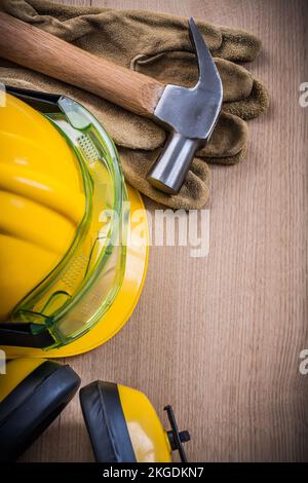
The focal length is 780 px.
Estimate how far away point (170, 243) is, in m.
0.652
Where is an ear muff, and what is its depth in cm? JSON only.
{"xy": [127, 425], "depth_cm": 55.8}
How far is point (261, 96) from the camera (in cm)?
65.5
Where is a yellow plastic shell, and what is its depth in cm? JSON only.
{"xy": [144, 428], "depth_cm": 56.8}
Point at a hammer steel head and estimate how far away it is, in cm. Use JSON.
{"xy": [187, 119], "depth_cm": 61.8}
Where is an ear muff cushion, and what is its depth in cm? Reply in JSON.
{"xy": [106, 422], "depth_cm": 55.0}
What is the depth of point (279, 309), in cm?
64.4
